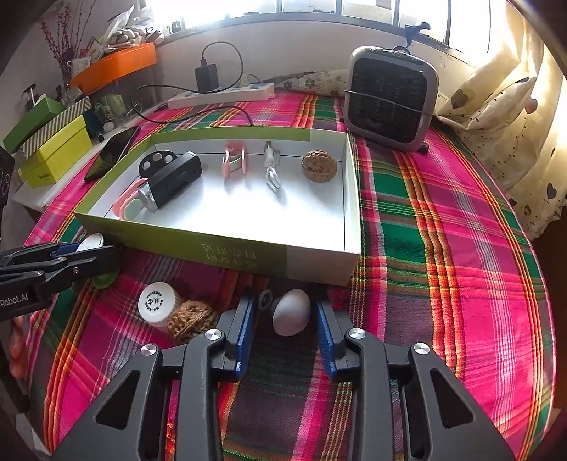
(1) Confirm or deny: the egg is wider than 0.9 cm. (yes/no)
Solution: yes
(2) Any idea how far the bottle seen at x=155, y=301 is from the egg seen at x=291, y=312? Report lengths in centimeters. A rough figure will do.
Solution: approximately 8 cm
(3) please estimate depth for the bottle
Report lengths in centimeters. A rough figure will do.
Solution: approximately 11 cm
